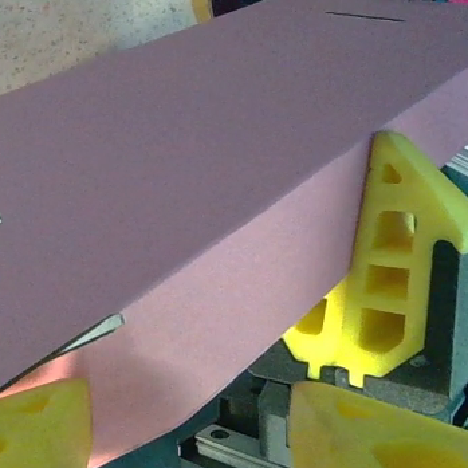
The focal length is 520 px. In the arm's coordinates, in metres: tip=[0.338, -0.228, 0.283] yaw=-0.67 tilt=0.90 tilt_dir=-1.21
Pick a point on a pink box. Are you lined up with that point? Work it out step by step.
Pink box: at (157, 204)
Going straight down, the gripper lands at: (149, 369)
Offset right in the image: about 0.026 m
Offset up in the image: about 0.006 m
Image right, in the arm's axes = (cos(yaw), sin(yaw)) = (cos(-0.67), sin(-0.67)) = (0.784, -0.621)
Image up, in the arm's axes = (-sin(yaw), cos(yaw)) = (0.621, 0.784)
Move = offset right * image right + offset up * image up = 0.026 * (0.784, -0.621) + 0.006 * (0.621, 0.784) = (0.024, -0.011) m
Target = tip + move = (0.338, -0.228) + (0.024, -0.011) = (0.362, -0.239) m
Length of the move = sqrt(0.024^2 + (-0.011)^2) = 0.026 m
Lined up (within 0.02 m)? 0.026 >= 0.02, so no
